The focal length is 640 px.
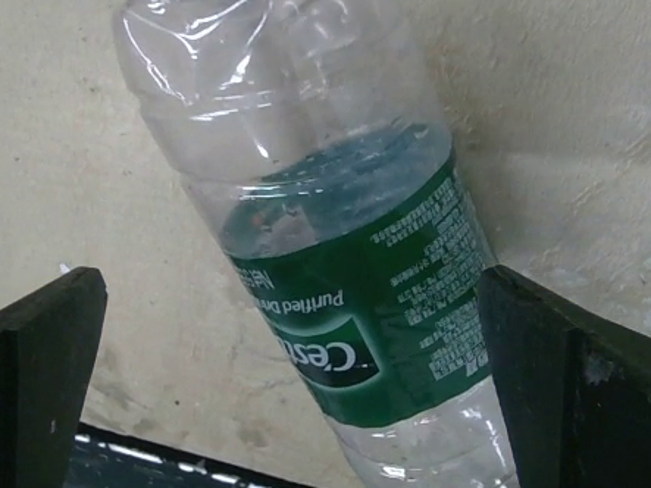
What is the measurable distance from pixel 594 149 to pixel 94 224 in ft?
0.572

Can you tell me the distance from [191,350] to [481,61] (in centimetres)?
16.3

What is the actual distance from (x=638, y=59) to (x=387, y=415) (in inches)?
4.26

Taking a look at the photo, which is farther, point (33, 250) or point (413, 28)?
point (33, 250)

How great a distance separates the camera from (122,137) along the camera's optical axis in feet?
0.698

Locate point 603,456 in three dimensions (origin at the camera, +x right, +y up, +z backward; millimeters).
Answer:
(40, -30, -94)

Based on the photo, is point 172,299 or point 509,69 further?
point 172,299

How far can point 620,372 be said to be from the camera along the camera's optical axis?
88 millimetres

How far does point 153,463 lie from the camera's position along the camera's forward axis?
1.017 ft

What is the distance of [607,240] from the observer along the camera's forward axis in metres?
0.187

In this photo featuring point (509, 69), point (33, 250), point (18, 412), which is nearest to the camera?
point (18, 412)

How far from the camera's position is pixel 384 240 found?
14.0cm

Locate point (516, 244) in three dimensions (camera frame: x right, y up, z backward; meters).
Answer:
(0.058, 0.000, -0.196)

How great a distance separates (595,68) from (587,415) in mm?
99

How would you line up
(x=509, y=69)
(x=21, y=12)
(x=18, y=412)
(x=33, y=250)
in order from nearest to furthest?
(x=18, y=412) < (x=509, y=69) < (x=21, y=12) < (x=33, y=250)

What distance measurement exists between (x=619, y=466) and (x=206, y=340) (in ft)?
0.618

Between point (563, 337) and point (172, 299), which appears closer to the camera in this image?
point (563, 337)

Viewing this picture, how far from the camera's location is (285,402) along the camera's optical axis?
0.263 meters

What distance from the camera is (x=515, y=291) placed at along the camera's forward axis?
129mm

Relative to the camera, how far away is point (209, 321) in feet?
0.818

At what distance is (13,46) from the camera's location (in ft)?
0.671

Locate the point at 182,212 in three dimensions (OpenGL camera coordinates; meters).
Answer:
(-0.051, 0.011, -0.224)

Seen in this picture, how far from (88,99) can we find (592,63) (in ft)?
0.509
